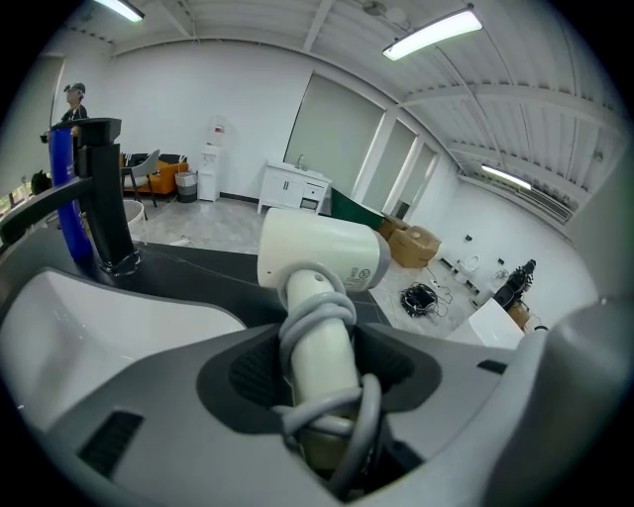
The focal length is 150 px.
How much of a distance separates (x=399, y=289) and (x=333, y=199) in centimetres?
174.5

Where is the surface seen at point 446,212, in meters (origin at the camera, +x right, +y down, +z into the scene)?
(3.940, -1.272, 3.721)

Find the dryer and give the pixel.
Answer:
(322,256)

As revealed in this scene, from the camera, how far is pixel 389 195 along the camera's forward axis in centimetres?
314.0

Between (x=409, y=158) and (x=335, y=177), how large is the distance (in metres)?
1.79

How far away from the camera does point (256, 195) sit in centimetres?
241.0

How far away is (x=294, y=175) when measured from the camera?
1.98m

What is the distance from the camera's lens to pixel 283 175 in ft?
6.34

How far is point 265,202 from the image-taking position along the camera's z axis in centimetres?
207.8

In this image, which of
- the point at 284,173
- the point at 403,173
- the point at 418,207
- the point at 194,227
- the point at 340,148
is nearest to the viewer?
the point at 194,227

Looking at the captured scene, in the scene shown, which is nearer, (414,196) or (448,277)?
(448,277)

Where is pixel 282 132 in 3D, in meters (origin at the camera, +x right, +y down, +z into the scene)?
(-0.563, -1.916, 1.949)

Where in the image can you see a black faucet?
(104, 199)

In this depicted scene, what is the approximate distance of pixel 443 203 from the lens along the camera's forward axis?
11.545ft

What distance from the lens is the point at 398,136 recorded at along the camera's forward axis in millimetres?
2365

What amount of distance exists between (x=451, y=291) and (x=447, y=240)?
2311mm

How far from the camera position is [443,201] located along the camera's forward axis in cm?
346.5

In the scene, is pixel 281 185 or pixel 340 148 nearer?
pixel 281 185

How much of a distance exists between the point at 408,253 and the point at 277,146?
2.71 m
